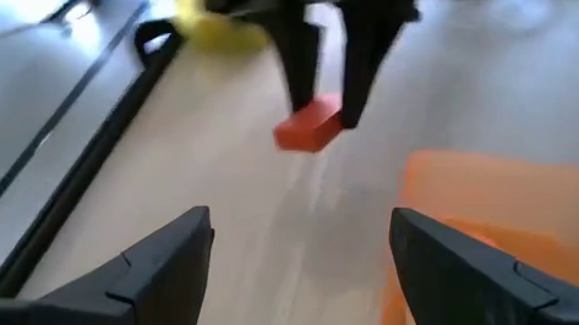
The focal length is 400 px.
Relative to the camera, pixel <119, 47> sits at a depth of 2139 millimeters.
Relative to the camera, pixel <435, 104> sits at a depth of 400 millimeters.
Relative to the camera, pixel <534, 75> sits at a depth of 405 millimeters.
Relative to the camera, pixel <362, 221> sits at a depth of 333 millimeters.
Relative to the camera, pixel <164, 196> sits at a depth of 376 millimeters.
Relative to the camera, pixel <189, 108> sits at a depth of 448 millimeters.
